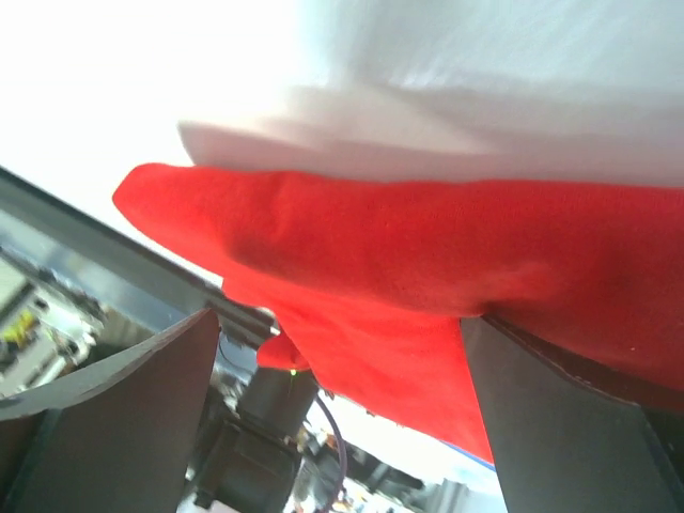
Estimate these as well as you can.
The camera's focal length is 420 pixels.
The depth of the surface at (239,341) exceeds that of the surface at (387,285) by 269 millimetres.
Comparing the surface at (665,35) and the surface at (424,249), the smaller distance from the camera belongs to the surface at (665,35).
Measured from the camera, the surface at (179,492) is 112 millimetres away.
